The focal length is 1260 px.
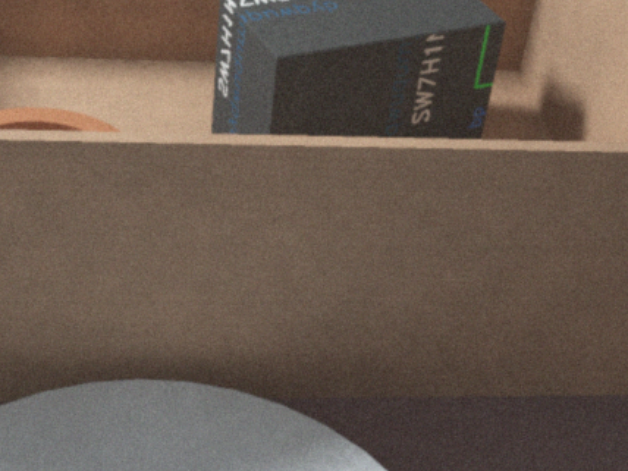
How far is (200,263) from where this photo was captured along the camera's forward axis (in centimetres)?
45.0

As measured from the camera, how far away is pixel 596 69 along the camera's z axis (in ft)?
1.98

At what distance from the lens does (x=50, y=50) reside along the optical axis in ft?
2.21

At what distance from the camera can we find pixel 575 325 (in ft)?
1.61

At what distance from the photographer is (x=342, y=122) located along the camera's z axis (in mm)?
583

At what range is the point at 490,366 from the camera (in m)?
0.50

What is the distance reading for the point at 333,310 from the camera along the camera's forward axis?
1.546 ft

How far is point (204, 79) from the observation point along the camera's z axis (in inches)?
26.56

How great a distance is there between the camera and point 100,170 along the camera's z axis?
42.0 centimetres
